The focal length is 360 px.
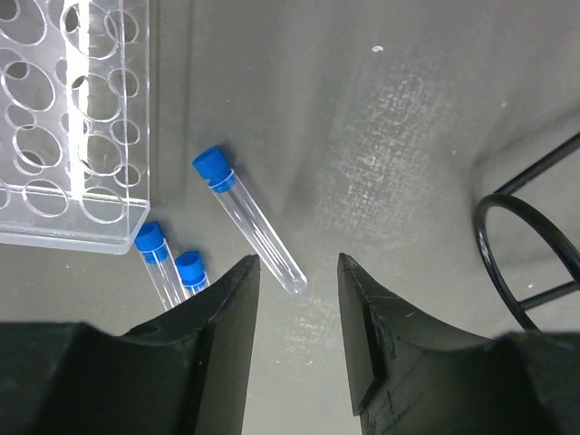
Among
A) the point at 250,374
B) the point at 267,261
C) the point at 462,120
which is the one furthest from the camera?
the point at 250,374

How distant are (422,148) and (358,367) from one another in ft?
0.351

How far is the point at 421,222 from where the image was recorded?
181 mm

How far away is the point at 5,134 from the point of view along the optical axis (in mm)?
140

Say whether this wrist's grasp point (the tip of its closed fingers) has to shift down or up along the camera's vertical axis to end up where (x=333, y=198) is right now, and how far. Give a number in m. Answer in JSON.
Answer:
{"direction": "up", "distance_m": 0.028}

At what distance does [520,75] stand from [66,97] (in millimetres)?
185

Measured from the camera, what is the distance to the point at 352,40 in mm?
136

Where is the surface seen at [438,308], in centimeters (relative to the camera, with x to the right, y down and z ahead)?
(8.7, 5.5, 21.3)

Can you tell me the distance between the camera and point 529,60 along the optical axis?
0.476ft

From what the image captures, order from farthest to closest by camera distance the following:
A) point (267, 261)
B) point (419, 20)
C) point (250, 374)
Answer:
1. point (250, 374)
2. point (267, 261)
3. point (419, 20)

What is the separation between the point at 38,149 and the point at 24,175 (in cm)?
1.4

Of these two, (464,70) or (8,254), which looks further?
(8,254)

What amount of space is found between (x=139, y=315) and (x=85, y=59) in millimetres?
132

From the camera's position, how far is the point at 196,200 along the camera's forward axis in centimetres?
16.5

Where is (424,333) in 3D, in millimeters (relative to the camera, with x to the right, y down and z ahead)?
(25, 22, 68)

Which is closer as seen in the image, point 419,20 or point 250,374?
point 419,20

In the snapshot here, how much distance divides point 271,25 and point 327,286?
5.17 inches

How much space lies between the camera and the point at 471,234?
0.614 ft

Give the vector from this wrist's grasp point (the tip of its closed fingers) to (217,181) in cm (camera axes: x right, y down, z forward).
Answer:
(-3.4, -3.5, 0.2)

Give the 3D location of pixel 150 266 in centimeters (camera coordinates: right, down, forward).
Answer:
(-7.2, 2.4, 17.6)

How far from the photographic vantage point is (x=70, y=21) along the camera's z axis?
12.3 cm

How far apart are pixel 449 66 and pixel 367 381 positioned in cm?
12.7

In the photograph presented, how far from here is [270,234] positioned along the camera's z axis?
0.177 meters

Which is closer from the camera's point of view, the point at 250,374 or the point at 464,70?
the point at 464,70

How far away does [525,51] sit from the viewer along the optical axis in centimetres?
14.3

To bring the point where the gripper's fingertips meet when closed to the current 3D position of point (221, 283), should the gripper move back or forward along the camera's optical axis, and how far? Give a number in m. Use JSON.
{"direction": "back", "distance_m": 0.041}

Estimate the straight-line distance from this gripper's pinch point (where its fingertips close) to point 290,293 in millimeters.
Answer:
54
